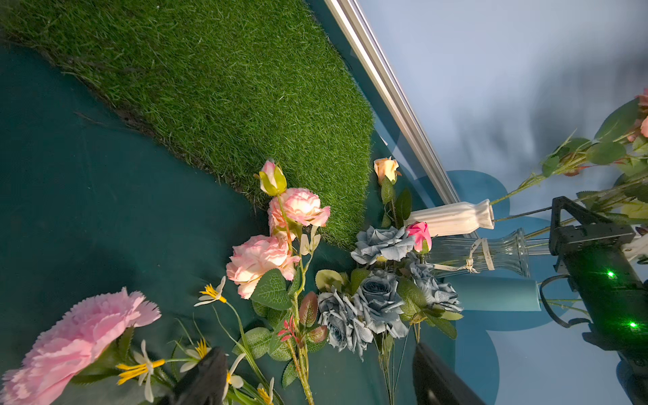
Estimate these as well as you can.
Input: The arm nudges the white ribbed vase located at <457, 218> directly toward the pink rosebud located at <262, 255>. In which image direction does the white ribbed vase located at <457, 218> move, right or left?
Output: left
Input: Suppose a half-photo thumbnail must include the white ribbed vase located at <457, 218>. Which half, left or right, should it show?
Output: right
